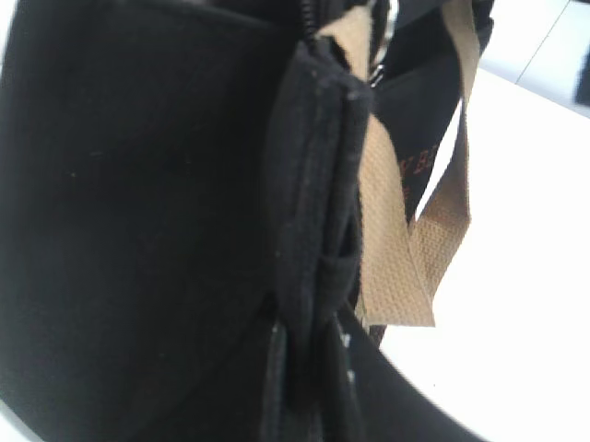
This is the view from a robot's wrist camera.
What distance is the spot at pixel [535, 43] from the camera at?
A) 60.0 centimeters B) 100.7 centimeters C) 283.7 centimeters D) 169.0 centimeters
A
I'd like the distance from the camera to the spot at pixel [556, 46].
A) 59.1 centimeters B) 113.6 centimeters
A
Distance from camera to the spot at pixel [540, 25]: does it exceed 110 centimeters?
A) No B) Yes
A
